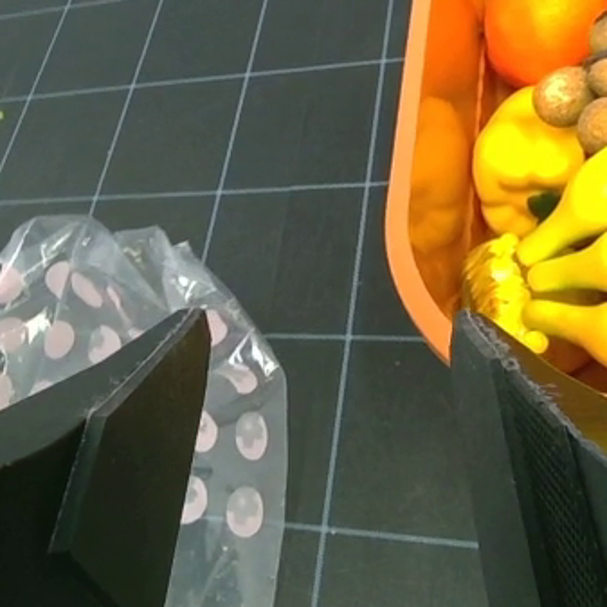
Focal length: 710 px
In the photo, the orange near (544, 11) is found to the right of the gripper.
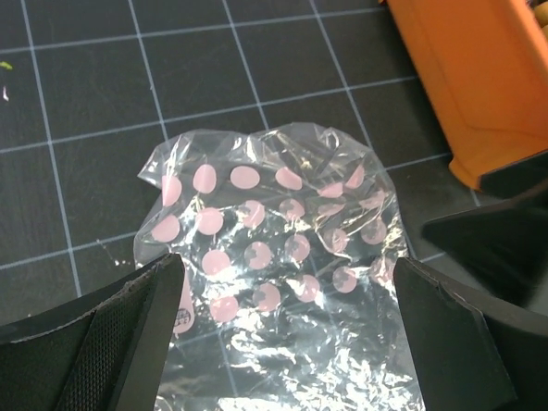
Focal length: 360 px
In the photo, the bag near (278, 276) is found to the left of the gripper.
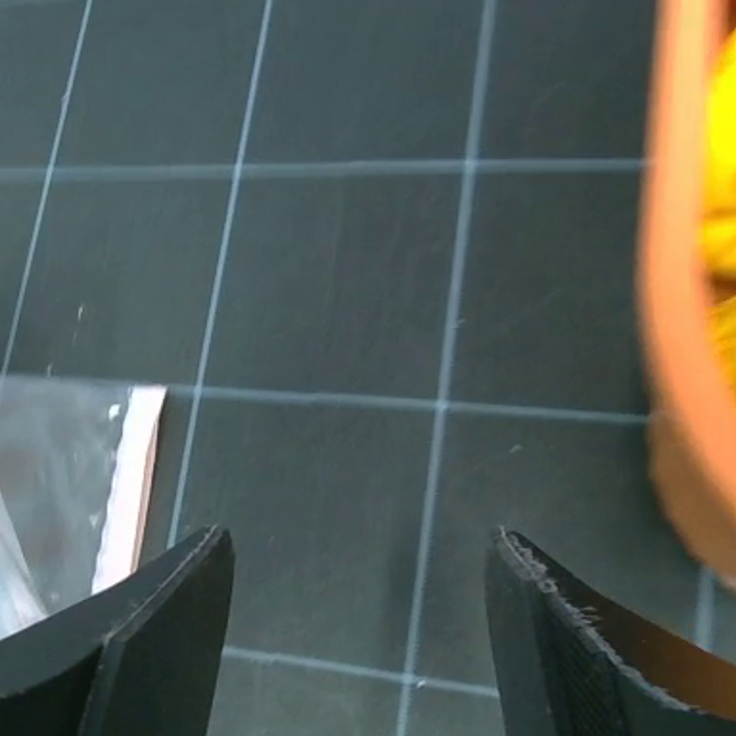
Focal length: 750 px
In the photo, the zipper near (131, 495) is found to the left of the gripper.
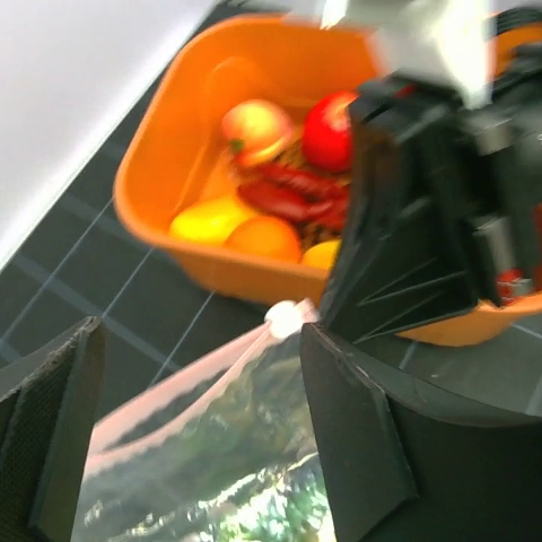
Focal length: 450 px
In the photo, the orange tub near (156, 148) is found to the left of the gripper.
